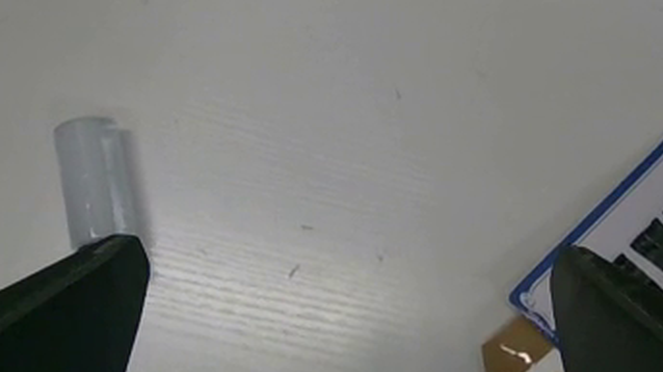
Input: Side of the palette with respect to the end effector: left or right?
Output: right
Input: How far forward along the tool axis does the palette sit relative to the gripper's fingertips, in cm? No need to be exact. Number only.
Output: 15
